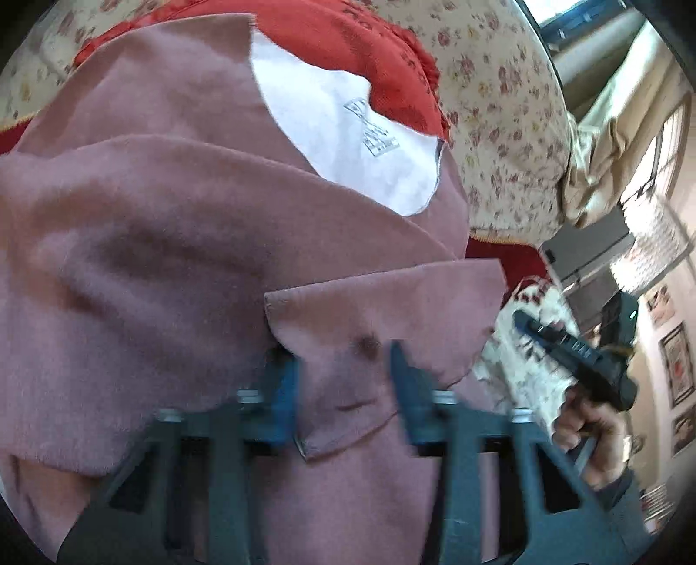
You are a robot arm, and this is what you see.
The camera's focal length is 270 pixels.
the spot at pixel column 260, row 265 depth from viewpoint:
10.6 cm
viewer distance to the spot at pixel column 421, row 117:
19.1 cm
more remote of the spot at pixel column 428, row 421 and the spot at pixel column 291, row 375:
The spot at pixel column 291, row 375
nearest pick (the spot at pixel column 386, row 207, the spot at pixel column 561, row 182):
The spot at pixel column 386, row 207
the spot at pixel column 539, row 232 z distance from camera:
63.4 cm
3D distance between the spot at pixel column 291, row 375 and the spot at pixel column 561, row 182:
86.6 cm
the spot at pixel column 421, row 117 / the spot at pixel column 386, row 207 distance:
11.4 cm
